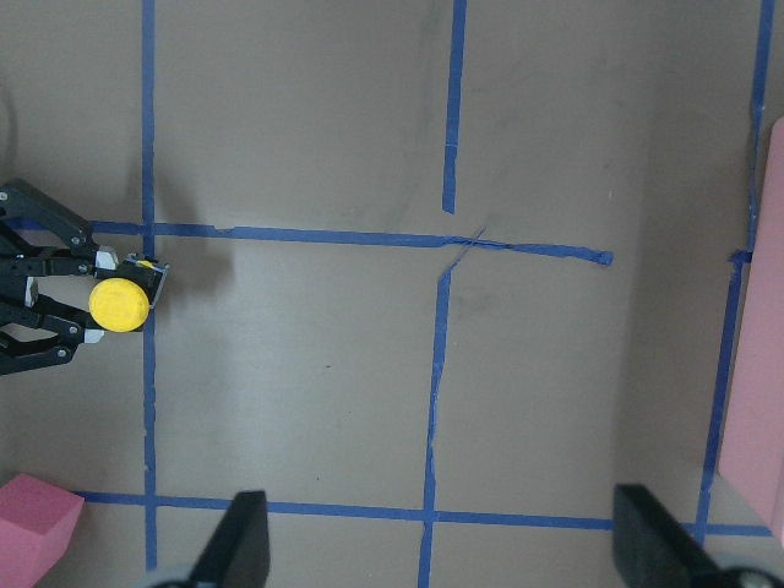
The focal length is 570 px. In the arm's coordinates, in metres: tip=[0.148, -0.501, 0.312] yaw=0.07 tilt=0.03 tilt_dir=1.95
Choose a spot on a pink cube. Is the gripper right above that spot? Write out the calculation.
Pink cube: at (39, 513)
Spot straight below the gripper: (416, 337)
Error right in the picture ≈ -0.310 m
Error up in the picture ≈ -0.136 m
Picture right, in the arm's axes = (cos(yaw), sin(yaw)) = (cos(0.07), sin(0.07)) = (0.998, 0.070)
Picture up, in the arm's axes = (-sin(yaw), cos(yaw)) = (-0.070, 0.998)
Move = error right × picture right + error up × picture up = -0.310 × (0.998, 0.070) + (-0.136) × (-0.070, 0.998) = (-0.300, -0.157) m
Target = tip + move = (0.148, -0.501) + (-0.300, -0.157) = (-0.152, -0.658) m
Distance to move = √((-0.300)² + (-0.157)²) = 0.339 m
Lined up (within 0.02 m)? 0.339 ≥ 0.02, so no
